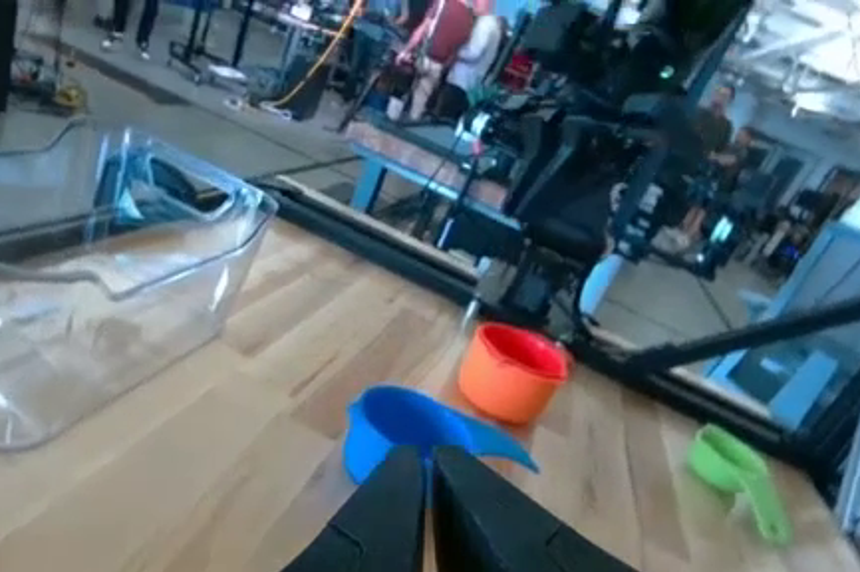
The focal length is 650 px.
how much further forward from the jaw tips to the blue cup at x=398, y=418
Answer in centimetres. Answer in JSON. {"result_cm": 29.2}
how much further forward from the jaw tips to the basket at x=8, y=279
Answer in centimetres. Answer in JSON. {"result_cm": 16.6}
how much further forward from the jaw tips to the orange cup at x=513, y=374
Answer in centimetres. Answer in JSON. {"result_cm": 39.1}
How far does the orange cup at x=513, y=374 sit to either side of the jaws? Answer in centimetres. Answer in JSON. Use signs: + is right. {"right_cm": 10.1}
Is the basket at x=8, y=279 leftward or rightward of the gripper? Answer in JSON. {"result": "left"}
